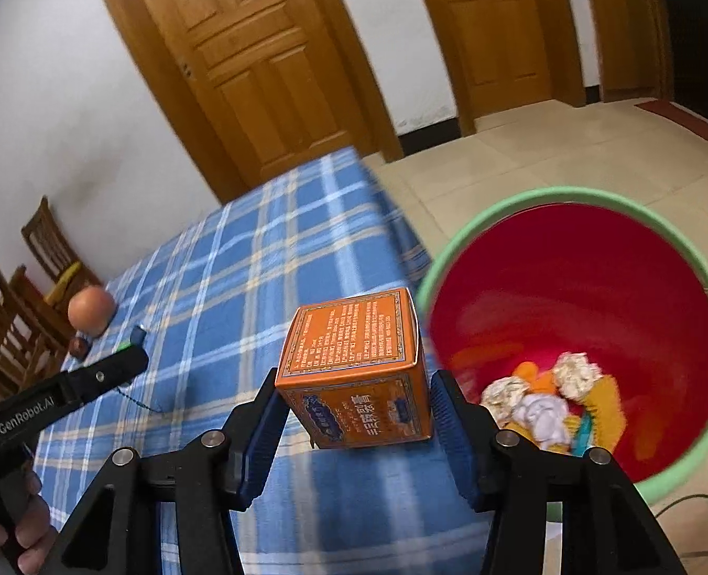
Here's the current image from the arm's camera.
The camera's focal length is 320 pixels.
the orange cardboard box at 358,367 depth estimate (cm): 10
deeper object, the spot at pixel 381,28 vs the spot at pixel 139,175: spot at pixel 139,175
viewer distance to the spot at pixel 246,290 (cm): 27
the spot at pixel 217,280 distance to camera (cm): 30
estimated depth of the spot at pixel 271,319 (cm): 23
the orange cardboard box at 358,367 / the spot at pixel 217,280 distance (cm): 25
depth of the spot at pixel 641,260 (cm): 19
